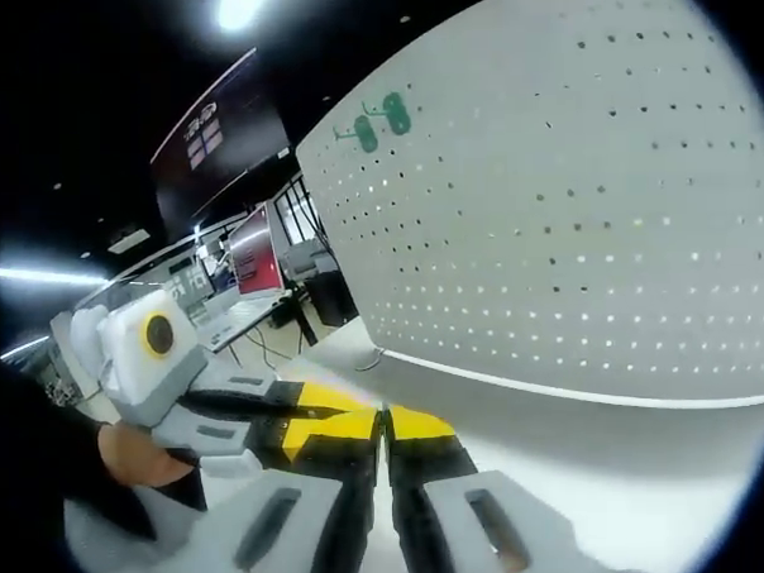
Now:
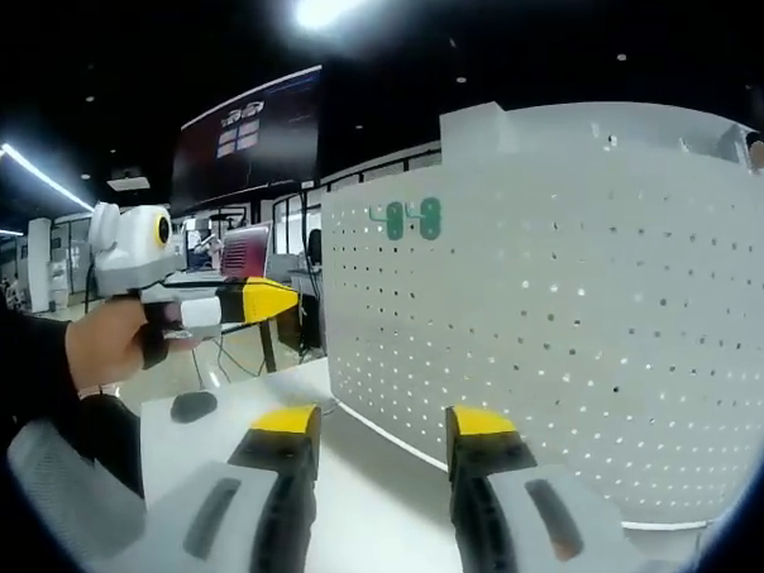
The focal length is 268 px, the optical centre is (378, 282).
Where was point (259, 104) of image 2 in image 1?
[212, 105]
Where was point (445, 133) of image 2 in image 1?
hidden
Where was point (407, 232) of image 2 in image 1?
[381, 137]
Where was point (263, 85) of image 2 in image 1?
[209, 88]
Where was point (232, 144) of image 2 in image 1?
[201, 151]
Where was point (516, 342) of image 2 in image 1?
[535, 199]
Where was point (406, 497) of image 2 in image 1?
[477, 428]
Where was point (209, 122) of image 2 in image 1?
[173, 144]
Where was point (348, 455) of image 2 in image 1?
[405, 401]
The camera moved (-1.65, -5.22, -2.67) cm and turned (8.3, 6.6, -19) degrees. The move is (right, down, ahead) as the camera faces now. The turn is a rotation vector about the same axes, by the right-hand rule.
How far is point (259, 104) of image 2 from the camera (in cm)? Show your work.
Match in image 1: (212, 105)
Lens distortion: too large to triangulate
Depth ≈ 56.2 cm
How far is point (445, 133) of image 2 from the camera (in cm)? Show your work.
Match in image 1: hidden, so can't triangulate
Depth ≈ 268.3 cm
